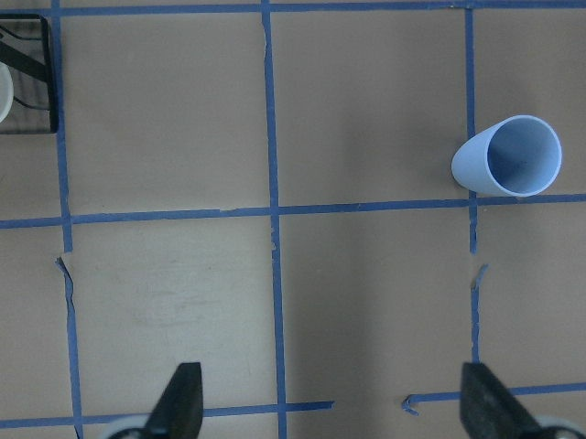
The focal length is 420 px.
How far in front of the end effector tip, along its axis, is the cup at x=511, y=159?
I'd say 0.335 metres.
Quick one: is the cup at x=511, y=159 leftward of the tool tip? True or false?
False
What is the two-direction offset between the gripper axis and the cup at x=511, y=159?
You'd move 0.230 metres to the right and 0.090 metres up.
